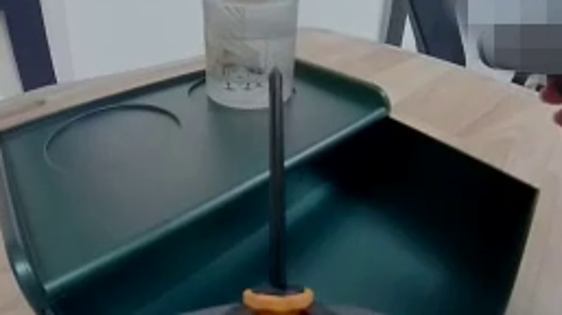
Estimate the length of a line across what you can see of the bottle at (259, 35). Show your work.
True size: about 6.0 cm
Edges: (204, 35), (296, 35)
Size in pixels = 296 - 204 = 92 px
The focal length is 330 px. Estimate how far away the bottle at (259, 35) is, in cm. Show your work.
Depth = focal length * true size / size in pixels = 330 * 6.0 / 92 = 21.5 cm
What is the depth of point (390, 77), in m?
0.48
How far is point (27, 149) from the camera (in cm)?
16.6
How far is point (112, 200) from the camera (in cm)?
14.0
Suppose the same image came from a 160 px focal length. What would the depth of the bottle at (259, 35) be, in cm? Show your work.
Depth = focal length * true size / size in pixels = 160 * 6.0 / 92 = 10.4 cm
